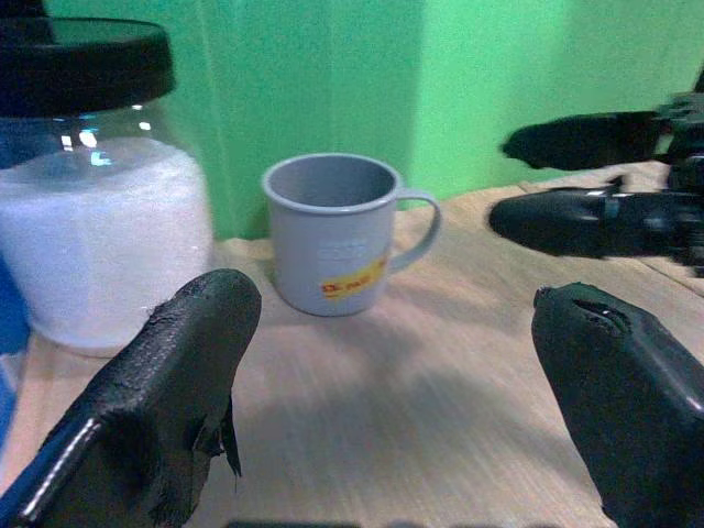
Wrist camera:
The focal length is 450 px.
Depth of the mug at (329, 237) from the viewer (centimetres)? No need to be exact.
25 centimetres.

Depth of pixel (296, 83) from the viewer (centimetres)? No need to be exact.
30 centimetres.

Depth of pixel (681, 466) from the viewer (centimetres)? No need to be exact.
6 centimetres.

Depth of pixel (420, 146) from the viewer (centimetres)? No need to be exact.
38 centimetres.

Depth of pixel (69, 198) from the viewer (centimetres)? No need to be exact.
19 centimetres.

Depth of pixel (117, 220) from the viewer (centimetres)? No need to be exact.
21 centimetres.

